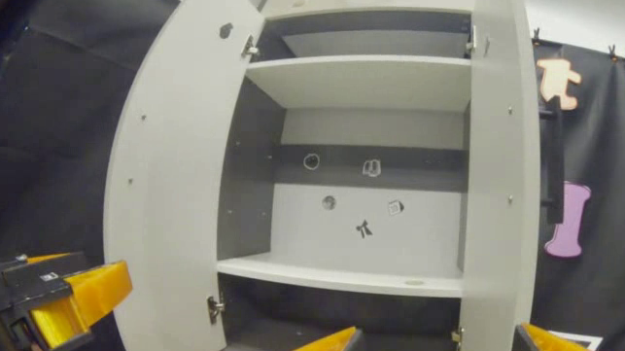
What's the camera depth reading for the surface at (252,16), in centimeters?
63.4 cm.
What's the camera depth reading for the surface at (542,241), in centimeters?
76.6 cm.
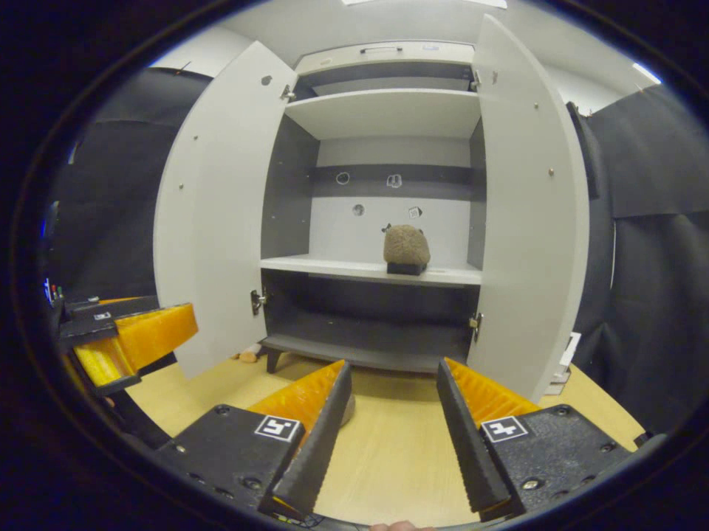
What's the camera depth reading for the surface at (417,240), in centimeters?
34.4 cm.
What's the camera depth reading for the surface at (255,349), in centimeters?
60.9 cm.
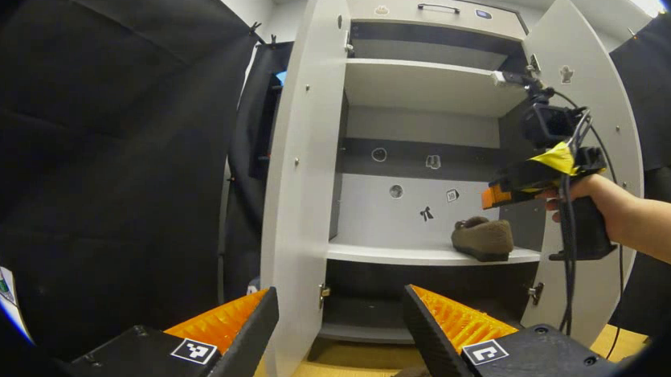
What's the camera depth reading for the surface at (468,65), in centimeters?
65.0 cm.
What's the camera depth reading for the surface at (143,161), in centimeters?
68.3 cm.
